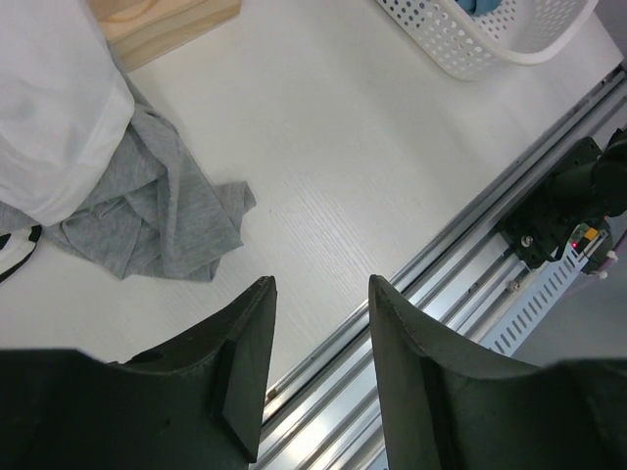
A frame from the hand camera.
From the camera's view, does the gripper sit left or right of the fabric at (x=66, y=100)?
=> right
In the camera's frame, what displacement brings the fabric at (x=66, y=100) to where the grey garment at (x=153, y=219) is? Give left/right, up/down and forward/back.
=> right by 1.1 inches, down by 2.9 inches and forward by 2.6 inches
